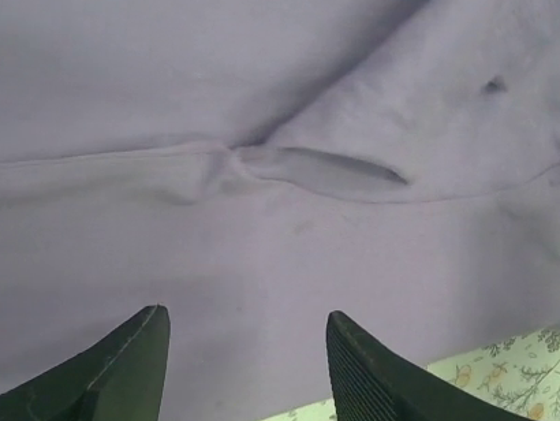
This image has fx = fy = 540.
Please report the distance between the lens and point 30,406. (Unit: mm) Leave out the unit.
76
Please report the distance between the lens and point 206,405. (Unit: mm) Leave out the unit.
211
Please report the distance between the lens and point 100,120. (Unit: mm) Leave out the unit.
163
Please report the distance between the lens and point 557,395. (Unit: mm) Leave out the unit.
362
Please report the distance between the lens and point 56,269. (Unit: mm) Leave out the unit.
165
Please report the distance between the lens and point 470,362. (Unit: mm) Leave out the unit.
303
